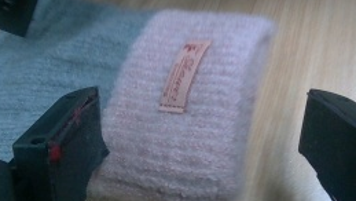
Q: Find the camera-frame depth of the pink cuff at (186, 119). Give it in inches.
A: 4.5
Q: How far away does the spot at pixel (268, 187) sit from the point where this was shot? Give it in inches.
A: 4.4
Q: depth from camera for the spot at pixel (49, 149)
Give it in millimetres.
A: 65
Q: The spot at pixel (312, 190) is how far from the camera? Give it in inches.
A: 4.3
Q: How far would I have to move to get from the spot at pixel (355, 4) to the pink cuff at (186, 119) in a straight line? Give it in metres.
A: 0.117
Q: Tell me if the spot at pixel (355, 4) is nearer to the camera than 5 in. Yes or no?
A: No.
